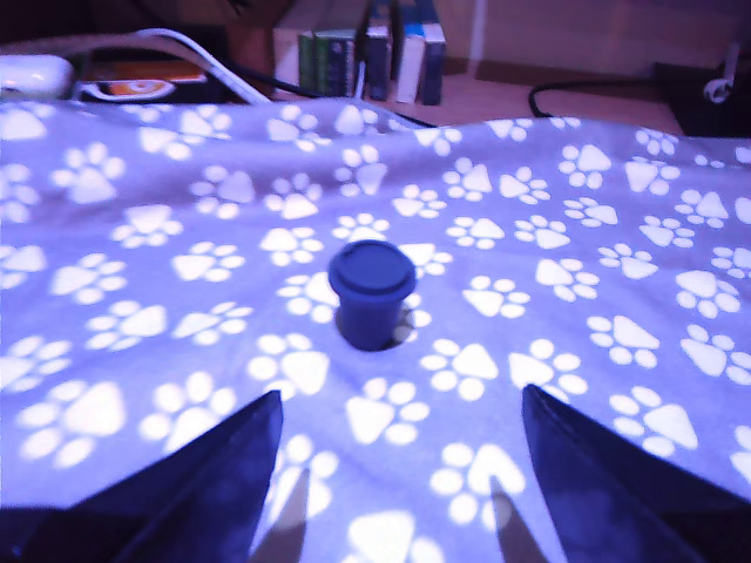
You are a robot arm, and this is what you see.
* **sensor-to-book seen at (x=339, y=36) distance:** 40.1 cm
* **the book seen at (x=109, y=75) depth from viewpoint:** 38.8 cm
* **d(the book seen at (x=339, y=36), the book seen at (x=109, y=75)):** 17.1 cm
